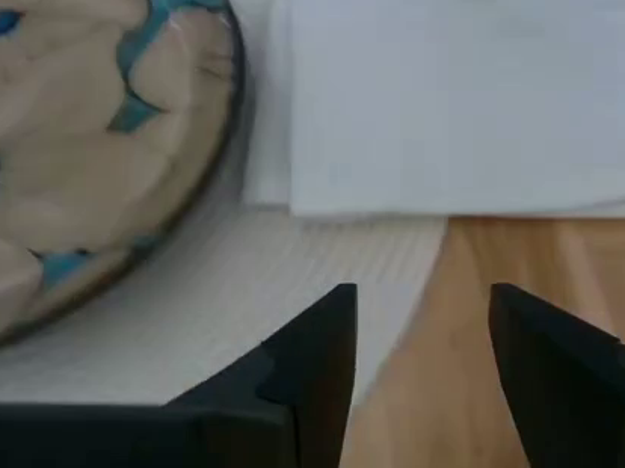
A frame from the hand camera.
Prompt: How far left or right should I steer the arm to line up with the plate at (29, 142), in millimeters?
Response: 148 to the left

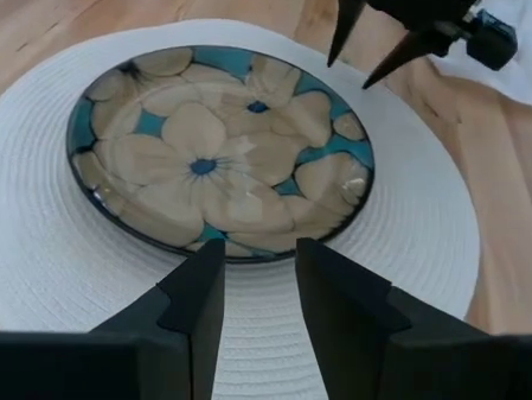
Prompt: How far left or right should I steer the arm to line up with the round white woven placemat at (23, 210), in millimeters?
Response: 138 to the left

